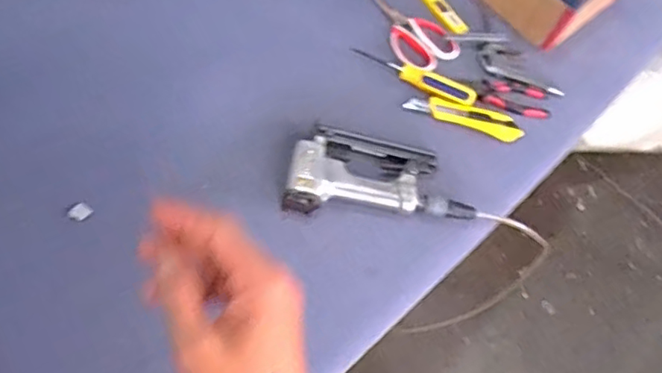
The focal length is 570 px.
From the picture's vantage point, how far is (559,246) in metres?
1.643

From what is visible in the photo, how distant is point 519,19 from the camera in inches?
36.47

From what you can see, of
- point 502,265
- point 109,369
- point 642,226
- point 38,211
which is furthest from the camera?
point 642,226

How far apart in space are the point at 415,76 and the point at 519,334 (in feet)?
3.095

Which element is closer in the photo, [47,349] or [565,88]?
[47,349]

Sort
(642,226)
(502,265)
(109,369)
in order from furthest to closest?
(642,226)
(502,265)
(109,369)

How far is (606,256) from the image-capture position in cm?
166.6

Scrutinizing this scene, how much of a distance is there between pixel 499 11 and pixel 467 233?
1.328 feet

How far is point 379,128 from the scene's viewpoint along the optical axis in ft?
2.680

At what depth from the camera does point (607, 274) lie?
5.361 ft

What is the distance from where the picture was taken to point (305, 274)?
0.743m

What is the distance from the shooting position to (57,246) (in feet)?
2.297

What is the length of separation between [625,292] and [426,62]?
110.6 cm

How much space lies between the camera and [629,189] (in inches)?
69.73

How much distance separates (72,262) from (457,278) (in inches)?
41.92

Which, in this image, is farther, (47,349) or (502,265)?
(502,265)

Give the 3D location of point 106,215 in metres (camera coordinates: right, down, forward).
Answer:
(-0.281, 0.037, 0.718)

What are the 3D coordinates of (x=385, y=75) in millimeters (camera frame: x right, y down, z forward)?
(83, -168, 867)

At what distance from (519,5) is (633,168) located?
1109 millimetres

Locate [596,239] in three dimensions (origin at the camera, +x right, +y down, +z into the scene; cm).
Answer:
(78.4, 15.7, 168.7)

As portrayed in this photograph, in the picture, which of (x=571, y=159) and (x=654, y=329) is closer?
(x=654, y=329)

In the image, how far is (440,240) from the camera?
0.757 m

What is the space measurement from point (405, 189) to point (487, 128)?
0.175m
